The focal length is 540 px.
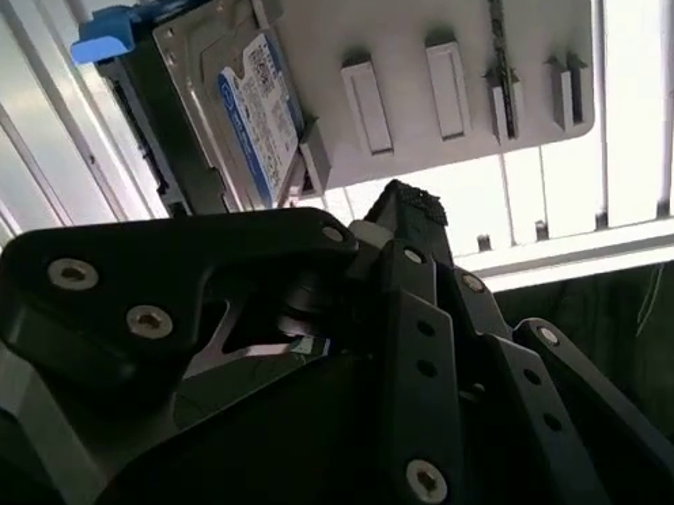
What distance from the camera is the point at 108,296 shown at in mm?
73

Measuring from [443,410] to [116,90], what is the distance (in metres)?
0.148

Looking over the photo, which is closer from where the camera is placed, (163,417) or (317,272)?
(163,417)

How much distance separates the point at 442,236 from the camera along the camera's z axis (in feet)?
0.481

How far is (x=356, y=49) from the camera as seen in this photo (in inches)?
11.72

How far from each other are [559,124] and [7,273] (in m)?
0.296

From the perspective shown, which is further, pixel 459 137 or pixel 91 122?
pixel 91 122

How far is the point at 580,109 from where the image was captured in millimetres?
284

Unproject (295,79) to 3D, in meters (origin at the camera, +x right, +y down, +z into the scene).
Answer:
(-0.023, -0.099, 0.310)

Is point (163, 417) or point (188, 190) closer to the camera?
point (163, 417)

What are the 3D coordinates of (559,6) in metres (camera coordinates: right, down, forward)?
(0.118, -0.132, 0.278)

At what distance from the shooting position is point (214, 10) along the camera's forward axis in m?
0.211

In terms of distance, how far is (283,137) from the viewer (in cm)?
27.0

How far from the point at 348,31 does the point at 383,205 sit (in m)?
0.168

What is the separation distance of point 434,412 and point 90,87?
1.080ft

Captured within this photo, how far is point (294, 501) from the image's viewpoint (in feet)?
0.206

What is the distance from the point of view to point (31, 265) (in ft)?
0.236
